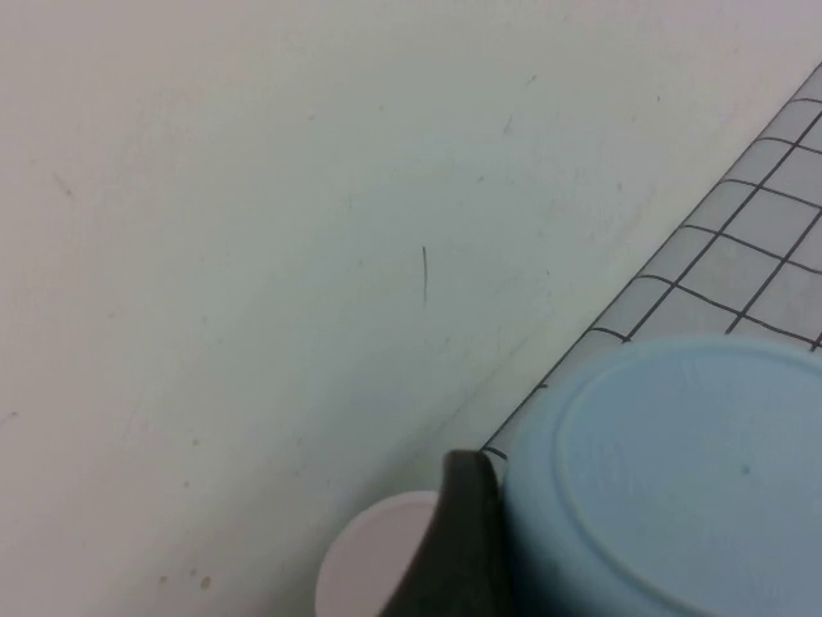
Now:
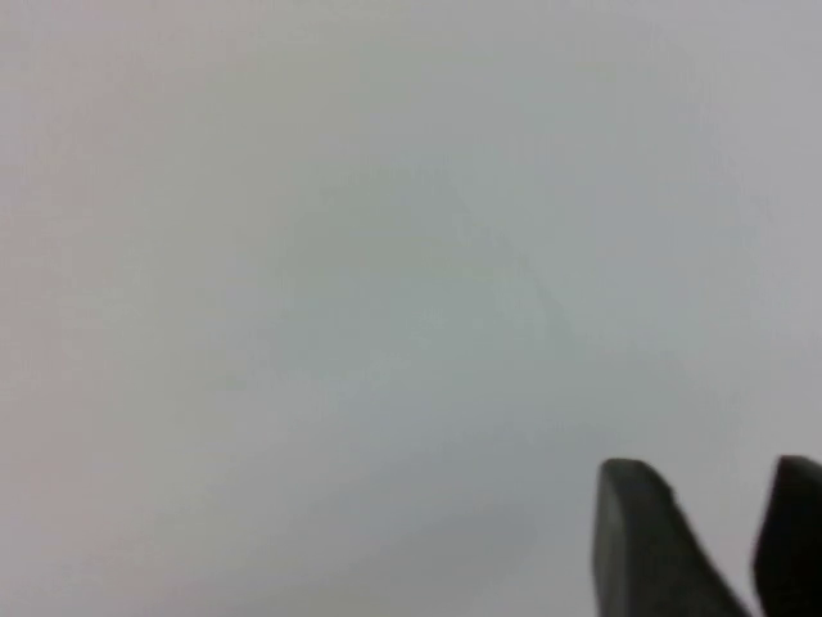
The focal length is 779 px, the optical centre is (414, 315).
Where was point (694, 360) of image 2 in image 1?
[133, 103]
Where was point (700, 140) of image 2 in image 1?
out of view
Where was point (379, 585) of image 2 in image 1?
out of view
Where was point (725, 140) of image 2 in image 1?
out of view
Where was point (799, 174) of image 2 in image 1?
out of view
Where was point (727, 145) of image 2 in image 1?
out of view
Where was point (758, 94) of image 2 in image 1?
out of view
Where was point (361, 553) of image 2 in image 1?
out of view
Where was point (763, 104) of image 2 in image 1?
out of view
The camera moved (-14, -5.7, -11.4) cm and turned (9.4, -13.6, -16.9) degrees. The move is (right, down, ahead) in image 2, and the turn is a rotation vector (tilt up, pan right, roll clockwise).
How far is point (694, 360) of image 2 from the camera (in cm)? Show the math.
Same point in image 1: (133, 103)
Lens distortion: small
Corrected for the turn = (133, 103) rotated by (-9.4, 13.6, 16.9) degrees = (382, 201)
Shift in x = 382 - 694 = -312 px
Pixels from centre = 382 - 414 = -32 px
Depth = (focal length · move right - pixels from centre · move ahead) / shift = (779 · (-14) - (-32) · (-11.4)) / (-312) = (-10906 - 364.8) / (-312) = -11270.8 / (-312) = 36.1 cm
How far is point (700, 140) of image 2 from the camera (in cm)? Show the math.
Same point in image 1: out of view, so can't triangulate
Estimated depth ≈ 31.6 cm
